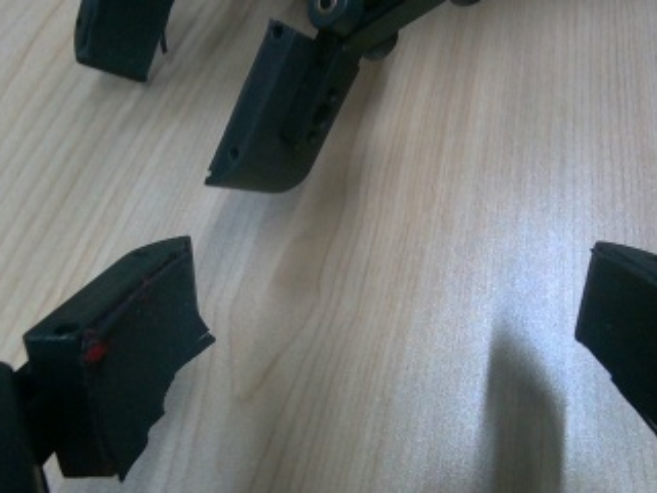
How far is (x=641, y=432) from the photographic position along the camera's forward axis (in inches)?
4.00

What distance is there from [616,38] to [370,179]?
0.366 ft

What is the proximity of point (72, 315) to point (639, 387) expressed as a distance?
9.4 cm

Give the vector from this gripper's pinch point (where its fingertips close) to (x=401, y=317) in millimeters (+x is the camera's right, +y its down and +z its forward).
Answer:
(5, 11, 6)

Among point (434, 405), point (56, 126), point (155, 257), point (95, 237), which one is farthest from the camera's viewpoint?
point (56, 126)

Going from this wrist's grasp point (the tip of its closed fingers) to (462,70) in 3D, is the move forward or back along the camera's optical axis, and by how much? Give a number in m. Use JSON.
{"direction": "forward", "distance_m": 0.045}

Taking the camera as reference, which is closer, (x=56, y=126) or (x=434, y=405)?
(x=434, y=405)

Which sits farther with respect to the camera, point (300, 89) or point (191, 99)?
point (191, 99)

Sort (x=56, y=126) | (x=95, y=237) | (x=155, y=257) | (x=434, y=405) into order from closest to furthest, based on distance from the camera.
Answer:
(x=155, y=257) → (x=434, y=405) → (x=95, y=237) → (x=56, y=126)

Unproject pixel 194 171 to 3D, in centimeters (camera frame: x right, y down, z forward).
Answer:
(-4.3, -2.4, 14.6)

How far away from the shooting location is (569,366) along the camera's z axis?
0.360 ft

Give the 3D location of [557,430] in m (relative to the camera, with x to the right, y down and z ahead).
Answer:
(0.055, 0.044, 0.103)

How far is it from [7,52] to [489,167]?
0.189 meters

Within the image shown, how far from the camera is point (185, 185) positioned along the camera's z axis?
14.4cm

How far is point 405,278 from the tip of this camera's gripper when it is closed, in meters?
0.013

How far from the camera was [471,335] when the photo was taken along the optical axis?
0.378 ft

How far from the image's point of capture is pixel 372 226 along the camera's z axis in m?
0.132

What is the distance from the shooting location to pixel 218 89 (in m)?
0.162

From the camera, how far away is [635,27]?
0.162 m

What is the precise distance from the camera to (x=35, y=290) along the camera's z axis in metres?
0.131

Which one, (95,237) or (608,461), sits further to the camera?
(95,237)

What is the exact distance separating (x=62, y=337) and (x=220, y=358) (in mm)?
61

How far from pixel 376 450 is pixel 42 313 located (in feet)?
0.323

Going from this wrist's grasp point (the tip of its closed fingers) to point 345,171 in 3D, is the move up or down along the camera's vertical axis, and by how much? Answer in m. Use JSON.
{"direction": "up", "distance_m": 0.031}

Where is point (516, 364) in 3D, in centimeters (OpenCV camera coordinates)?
(4.8, 3.0, 11.1)

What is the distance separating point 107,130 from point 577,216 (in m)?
0.156

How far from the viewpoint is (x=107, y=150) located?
15.3 centimetres
